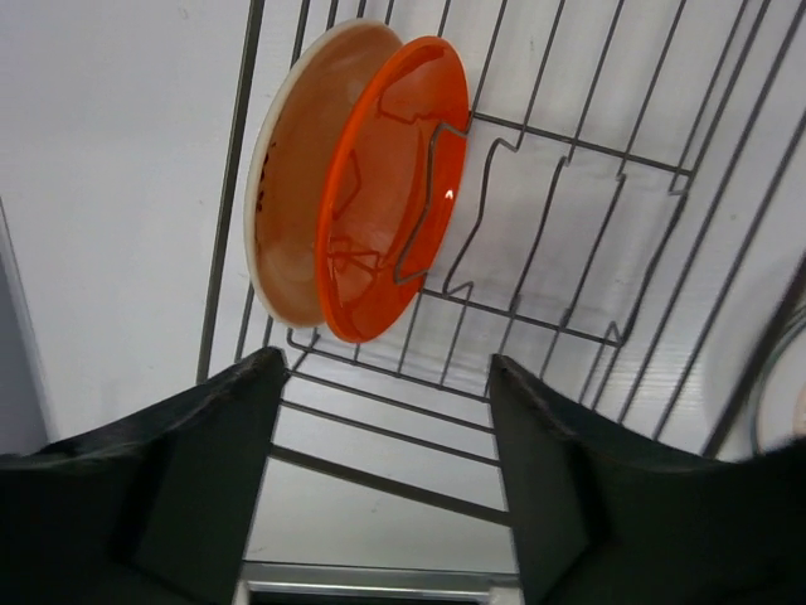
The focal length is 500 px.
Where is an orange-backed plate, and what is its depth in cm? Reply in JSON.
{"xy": [362, 290], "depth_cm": 25.5}
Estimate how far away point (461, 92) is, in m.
0.269
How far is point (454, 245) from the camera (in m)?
0.323
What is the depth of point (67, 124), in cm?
32.9
